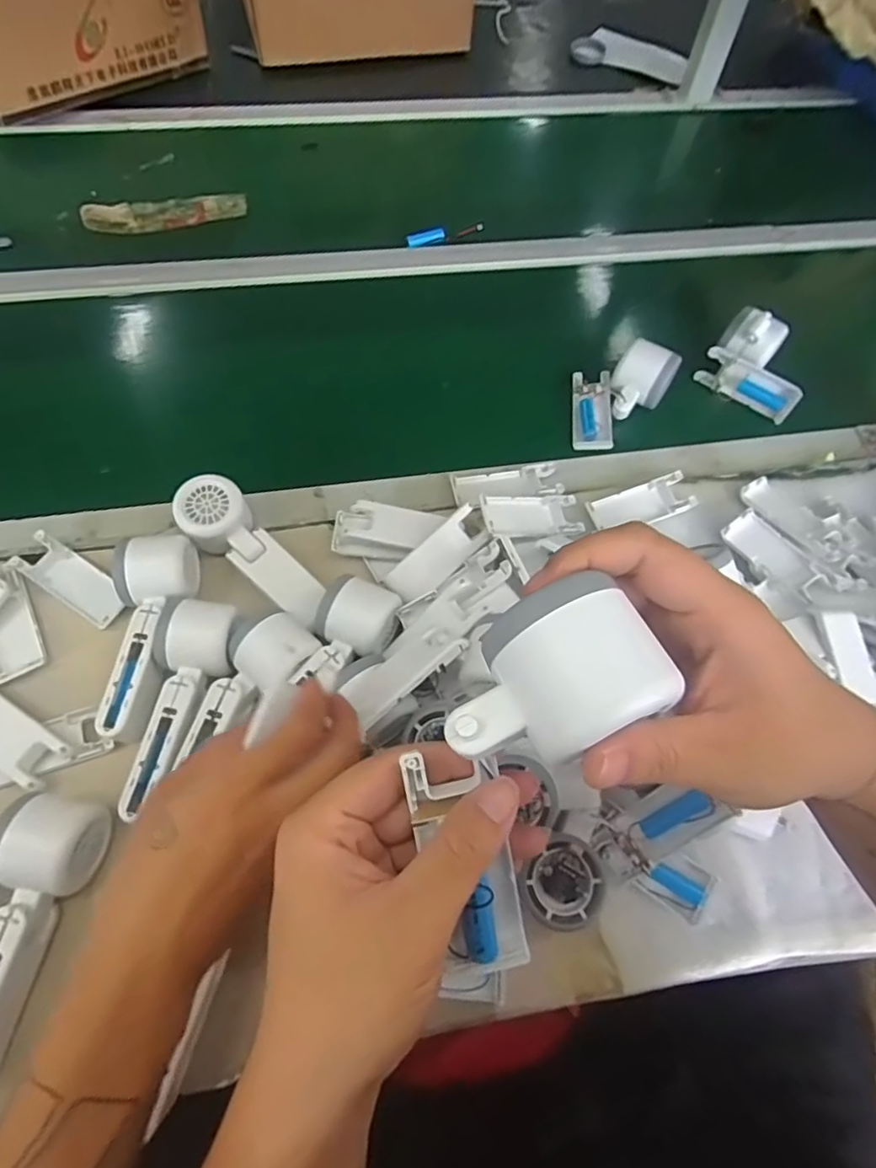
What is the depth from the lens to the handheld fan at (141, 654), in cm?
46.6
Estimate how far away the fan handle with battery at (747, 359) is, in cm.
63.7
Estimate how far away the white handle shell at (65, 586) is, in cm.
50.5
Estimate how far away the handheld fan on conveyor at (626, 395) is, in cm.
59.8
